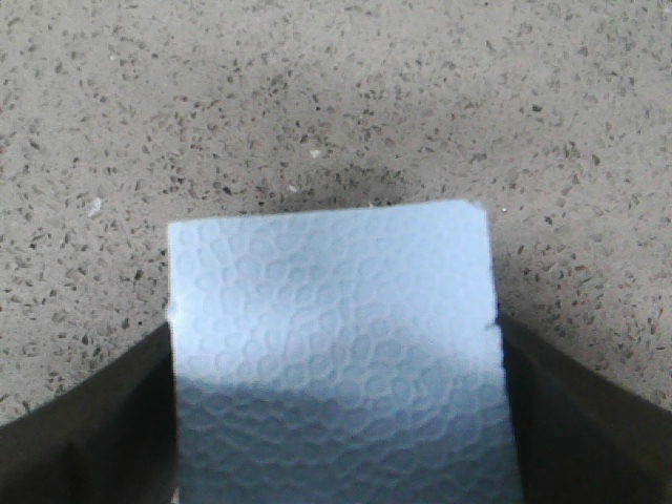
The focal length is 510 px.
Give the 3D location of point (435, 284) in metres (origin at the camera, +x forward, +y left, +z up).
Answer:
(0.094, -0.018, -0.010)

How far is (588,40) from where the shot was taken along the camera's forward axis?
169 mm

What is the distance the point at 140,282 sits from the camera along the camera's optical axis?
0.151m

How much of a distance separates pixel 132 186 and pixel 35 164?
29mm

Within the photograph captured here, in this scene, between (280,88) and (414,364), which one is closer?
(414,364)

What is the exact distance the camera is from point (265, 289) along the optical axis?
0.093 meters

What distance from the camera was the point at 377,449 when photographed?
0.290ft

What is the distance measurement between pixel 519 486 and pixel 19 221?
0.146 meters

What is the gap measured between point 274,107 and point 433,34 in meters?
0.056

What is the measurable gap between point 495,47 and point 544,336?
9.2 centimetres

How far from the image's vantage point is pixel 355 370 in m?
0.091

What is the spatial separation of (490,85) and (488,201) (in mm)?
38

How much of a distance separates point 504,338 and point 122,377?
0.222 ft

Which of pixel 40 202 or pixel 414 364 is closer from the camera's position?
pixel 414 364

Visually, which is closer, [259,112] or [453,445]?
[453,445]

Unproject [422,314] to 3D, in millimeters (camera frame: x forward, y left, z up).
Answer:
(93, -16, -16)

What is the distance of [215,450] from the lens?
0.088m

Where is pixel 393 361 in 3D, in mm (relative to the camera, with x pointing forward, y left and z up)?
(92, -10, -24)

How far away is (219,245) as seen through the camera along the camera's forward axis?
94 millimetres

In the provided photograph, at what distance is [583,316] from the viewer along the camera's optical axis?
0.156 meters

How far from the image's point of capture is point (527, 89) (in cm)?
16.5
